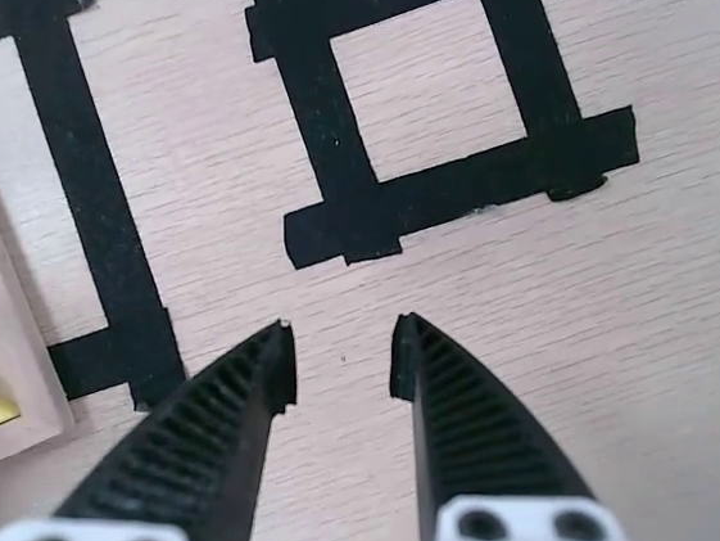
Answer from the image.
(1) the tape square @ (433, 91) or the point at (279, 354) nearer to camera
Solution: Going with the point at (279, 354).
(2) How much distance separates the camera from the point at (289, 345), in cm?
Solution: That's 13cm.
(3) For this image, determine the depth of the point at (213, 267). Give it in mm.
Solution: Roughly 187mm.
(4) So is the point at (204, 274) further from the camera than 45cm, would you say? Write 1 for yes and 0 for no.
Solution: 0
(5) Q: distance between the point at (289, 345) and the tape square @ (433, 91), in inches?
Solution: The distance is about 4in.
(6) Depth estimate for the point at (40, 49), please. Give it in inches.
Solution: Depth: 7in.
